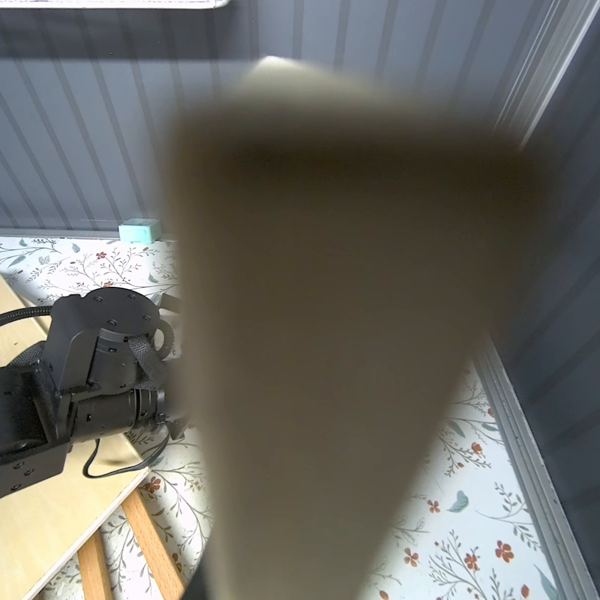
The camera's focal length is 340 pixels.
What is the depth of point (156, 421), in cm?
29.3
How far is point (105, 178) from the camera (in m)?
0.596
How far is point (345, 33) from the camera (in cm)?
42.7
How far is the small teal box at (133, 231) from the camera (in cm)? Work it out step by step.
True span ≈ 7.3 cm
Opposite edges: (119, 231), (161, 231)
Apparent span = 161 - 119 = 42 px
Depth = focal length * true span / apparent span = 340 * 7.3 / 42 = 59.1 cm
